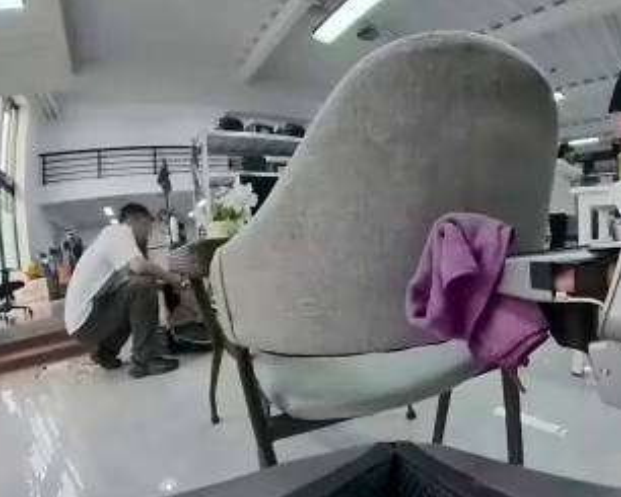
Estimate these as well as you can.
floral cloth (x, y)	not found
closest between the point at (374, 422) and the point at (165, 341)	point at (374, 422)
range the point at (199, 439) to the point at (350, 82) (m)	1.23
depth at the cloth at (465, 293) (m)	0.20
